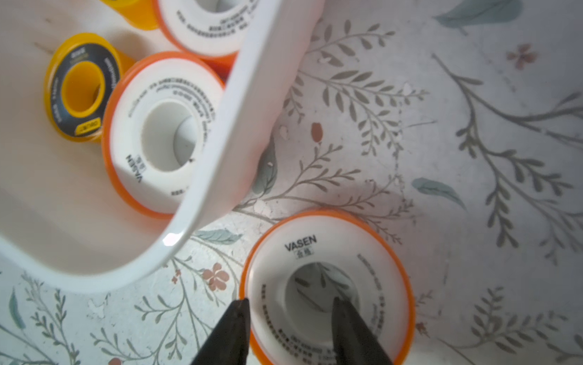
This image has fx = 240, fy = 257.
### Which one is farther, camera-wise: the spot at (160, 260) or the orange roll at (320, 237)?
The orange roll at (320, 237)

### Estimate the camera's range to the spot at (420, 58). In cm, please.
11.2cm

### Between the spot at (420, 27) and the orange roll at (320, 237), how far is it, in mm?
103mm

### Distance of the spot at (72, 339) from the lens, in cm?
15.8cm

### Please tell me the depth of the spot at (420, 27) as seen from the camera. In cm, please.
11.1cm

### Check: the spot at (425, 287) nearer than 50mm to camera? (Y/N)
N

